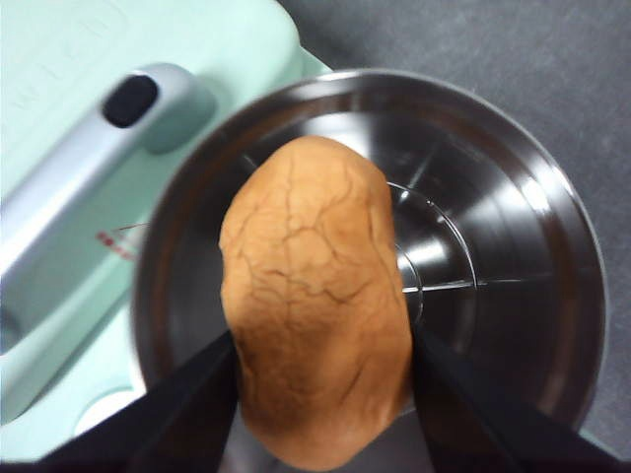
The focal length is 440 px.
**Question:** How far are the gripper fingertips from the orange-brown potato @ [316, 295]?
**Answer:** 2.2 centimetres

